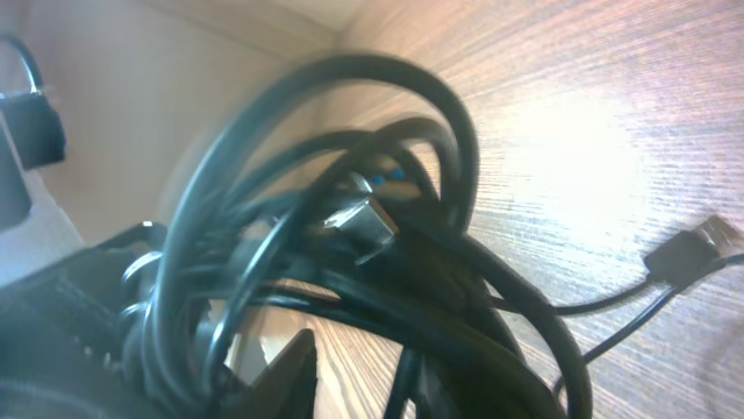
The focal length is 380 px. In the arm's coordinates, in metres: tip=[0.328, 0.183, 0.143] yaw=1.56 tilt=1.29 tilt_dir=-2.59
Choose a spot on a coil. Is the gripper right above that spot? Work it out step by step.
Coil: at (349, 234)
Where the gripper would land: (367, 347)
Error right in the picture ≈ 0.021 m (measured parallel to the ground, though from here the point appears left of the landing spot)
Error up in the picture ≈ 0.019 m
Picture right, in the arm's axes = (cos(yaw), sin(yaw)) = (cos(1.56), sin(1.56)) = (0.011, 1.000)
Picture up, in the arm's axes = (-sin(yaw), cos(yaw)) = (-1.000, 0.011)
Move = error right × picture right + error up × picture up = 0.021 × (0.011, 1.000) + 0.019 × (-1.000, 0.011) = (-0.019, 0.021) m
New position = tip + move = (0.328, 0.183) + (-0.019, 0.021) = (0.309, 0.204) m
Length of the move = √((-0.019)² + 0.021²) = 0.028 m
Lined up (within 0.02 m)? 0.028 ≥ 0.02, so no
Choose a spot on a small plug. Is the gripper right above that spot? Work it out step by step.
Small plug: at (698, 247)
Where the gripper would land: (367, 347)
Error right in the picture ≈ 0.022 m
Error up in the picture ≈ 0.052 m
Picture right, in the arm's axes = (cos(yaw), sin(yaw)) = (cos(1.56), sin(1.56)) = (0.011, 1.000)
Picture up, in the arm's axes = (-sin(yaw), cos(yaw)) = (-1.000, 0.011)
Move = error right × picture right + error up × picture up = 0.022 × (0.011, 1.000) + 0.052 × (-1.000, 0.011) = (-0.052, 0.023) m
New position = tip + move = (0.328, 0.183) + (-0.052, 0.023) = (0.276, 0.206) m
Length of the move = √((-0.052)² + 0.023²) = 0.057 m
Lined up (within 0.02 m)? 0.057 ≥ 0.02, so no
